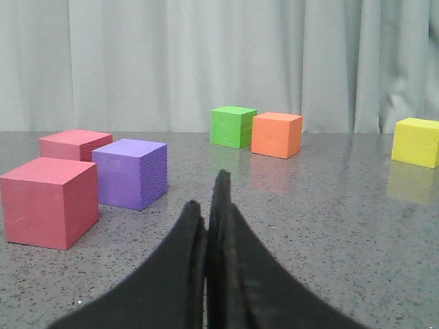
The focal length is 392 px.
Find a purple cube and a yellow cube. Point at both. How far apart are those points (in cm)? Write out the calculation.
Purple cube: pixel (131, 173), depth ~ 41.1 cm
Yellow cube: pixel (420, 142), depth ~ 58.5 cm
Gap across the image ~ 39.3 cm
Depth gap = 58.5 - 41.1 = 17.4 cm
Distance = sqrt(gap across the image**2 + depth gap**2) = sqrt(39.3**2 + 17.4**2) = 43.0 cm
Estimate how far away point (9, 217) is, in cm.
34.5
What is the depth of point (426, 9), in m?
0.749
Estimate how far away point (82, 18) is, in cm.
71.5
